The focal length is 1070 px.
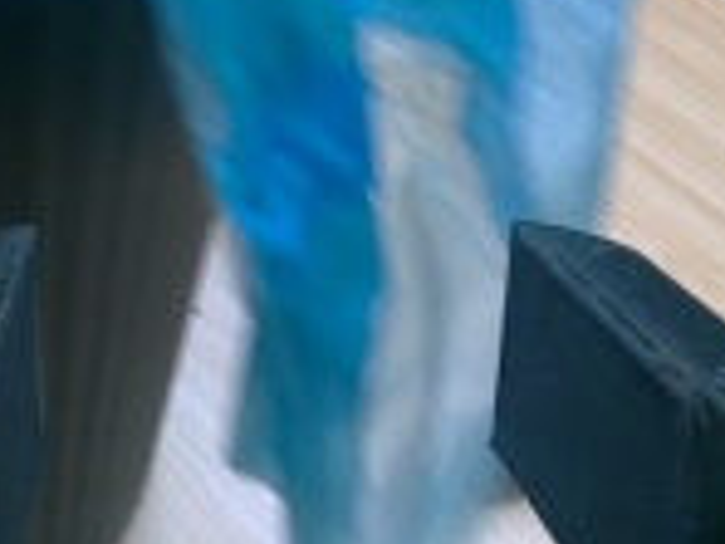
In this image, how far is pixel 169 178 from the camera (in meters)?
0.187

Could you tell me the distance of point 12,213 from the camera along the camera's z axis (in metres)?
0.161

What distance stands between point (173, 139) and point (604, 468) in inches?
4.35

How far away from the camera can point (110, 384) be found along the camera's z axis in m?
0.228

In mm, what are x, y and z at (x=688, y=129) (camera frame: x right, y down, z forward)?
(148, -66, 523)

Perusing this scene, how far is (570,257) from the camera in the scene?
0.319 feet

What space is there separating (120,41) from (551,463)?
0.286ft

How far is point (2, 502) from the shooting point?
8.1 cm

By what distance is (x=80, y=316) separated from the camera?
196 mm

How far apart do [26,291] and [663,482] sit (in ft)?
0.177

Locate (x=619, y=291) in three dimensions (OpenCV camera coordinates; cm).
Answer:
(2.1, 0.2, 9.2)

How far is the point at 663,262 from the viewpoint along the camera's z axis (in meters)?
0.465

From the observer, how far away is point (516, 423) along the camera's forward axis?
10.4 centimetres

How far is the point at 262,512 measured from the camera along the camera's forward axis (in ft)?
1.151

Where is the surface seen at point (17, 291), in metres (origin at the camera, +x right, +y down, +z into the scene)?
(-0.029, 0.002, 0.087)

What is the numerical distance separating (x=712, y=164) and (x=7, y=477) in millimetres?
470
